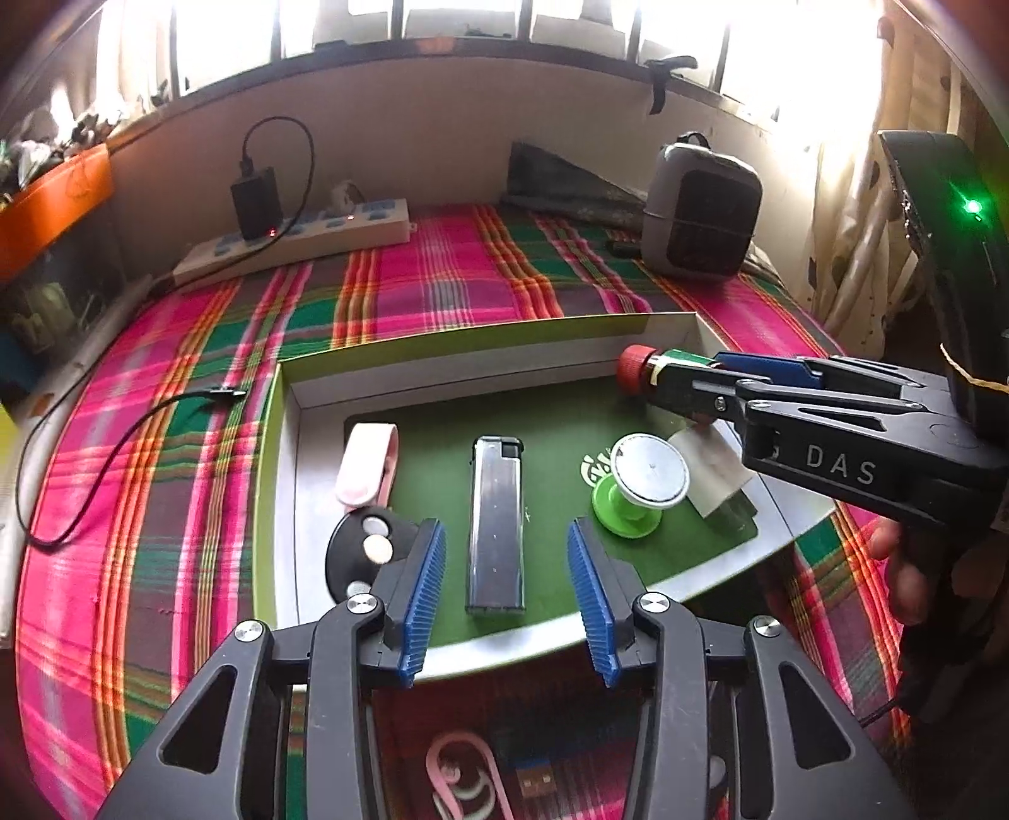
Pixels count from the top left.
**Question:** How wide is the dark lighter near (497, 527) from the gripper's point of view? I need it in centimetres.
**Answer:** Maybe 2.0 cm.

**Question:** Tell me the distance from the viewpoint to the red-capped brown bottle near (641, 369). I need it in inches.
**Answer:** I'd say 7.2 in.

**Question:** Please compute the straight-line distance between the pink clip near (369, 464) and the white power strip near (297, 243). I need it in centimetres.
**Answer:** That's roughly 27.4 cm.

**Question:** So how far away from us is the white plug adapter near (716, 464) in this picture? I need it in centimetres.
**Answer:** Depth: 15.9 cm.

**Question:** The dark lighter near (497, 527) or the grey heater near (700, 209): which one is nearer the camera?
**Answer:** Looks like the dark lighter.

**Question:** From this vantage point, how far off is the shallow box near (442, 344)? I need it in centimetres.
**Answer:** It's roughly 18.5 cm from the lens.

